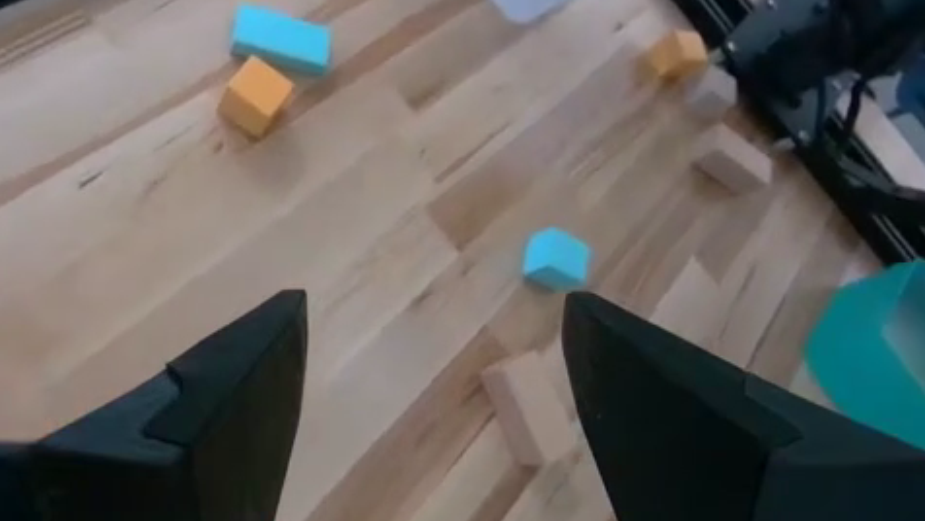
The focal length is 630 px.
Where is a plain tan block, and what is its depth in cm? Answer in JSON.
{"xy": [533, 420], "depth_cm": 37.1}
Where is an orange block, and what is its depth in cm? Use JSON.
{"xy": [257, 92], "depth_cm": 36.3}
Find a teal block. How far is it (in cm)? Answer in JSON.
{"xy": [288, 41], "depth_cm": 40.0}
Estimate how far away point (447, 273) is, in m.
0.411
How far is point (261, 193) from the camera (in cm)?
37.7
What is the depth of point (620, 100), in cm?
53.4
